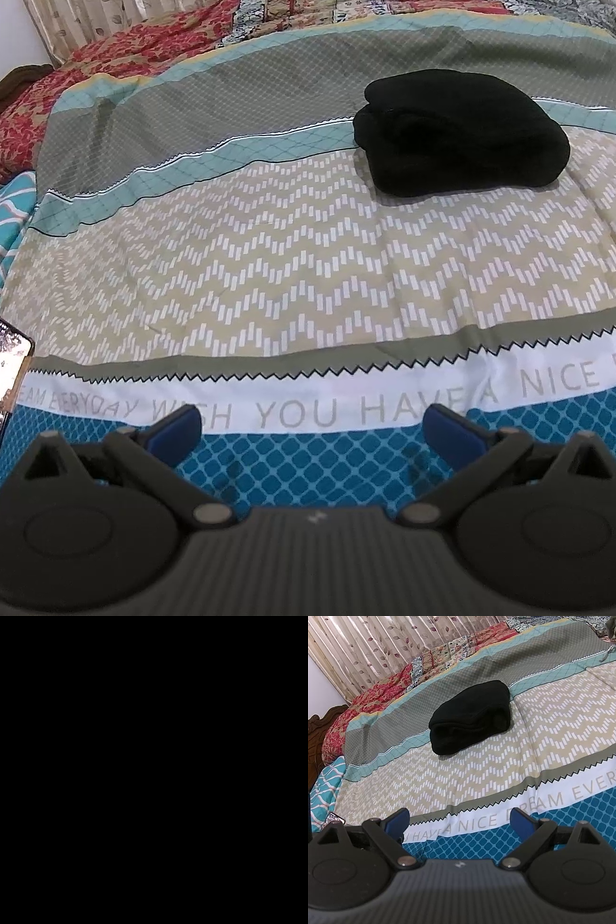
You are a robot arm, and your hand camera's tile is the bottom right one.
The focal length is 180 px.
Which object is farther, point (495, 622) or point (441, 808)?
point (495, 622)

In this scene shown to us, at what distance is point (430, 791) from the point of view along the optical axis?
14.87 inches

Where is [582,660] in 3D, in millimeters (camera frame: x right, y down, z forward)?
(361, -328, 360)

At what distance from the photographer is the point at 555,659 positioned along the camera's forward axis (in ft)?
1.46

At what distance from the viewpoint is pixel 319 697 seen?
3.589ft

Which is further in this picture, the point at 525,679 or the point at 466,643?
the point at 466,643

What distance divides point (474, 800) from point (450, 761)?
0.14 meters

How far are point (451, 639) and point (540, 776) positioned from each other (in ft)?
4.33

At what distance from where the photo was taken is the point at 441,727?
0.39 meters

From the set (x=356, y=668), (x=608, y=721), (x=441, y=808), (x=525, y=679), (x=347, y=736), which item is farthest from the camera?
(x=356, y=668)

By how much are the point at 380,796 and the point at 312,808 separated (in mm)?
473

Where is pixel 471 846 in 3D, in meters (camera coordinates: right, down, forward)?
(0.013, 0.107, 0.231)

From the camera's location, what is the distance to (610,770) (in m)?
0.17

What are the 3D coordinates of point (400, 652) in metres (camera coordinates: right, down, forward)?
(-0.476, -0.919, 1.104)

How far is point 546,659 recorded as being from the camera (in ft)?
1.54

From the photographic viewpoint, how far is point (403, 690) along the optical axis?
91.7 centimetres

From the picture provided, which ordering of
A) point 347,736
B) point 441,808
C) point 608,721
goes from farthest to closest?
point 347,736 > point 441,808 > point 608,721

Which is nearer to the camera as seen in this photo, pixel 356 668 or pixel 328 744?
pixel 328 744

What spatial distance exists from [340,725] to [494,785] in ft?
3.58

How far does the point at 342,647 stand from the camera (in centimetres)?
100.7

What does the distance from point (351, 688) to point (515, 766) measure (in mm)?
1670

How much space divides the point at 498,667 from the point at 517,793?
0.53 meters

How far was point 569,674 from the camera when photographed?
0.36m
